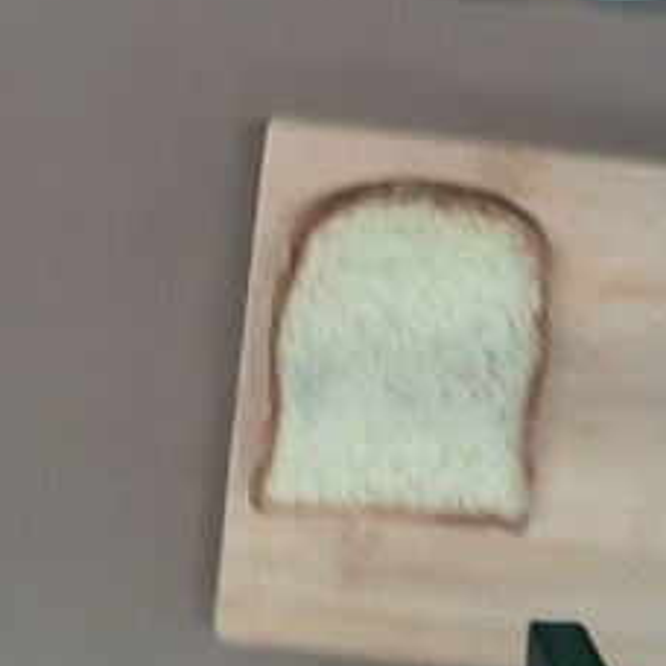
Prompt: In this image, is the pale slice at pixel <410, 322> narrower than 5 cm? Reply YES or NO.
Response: NO

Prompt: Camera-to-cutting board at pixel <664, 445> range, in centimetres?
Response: 47.0 cm

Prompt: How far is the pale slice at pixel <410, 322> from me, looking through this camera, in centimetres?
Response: 45.4 cm

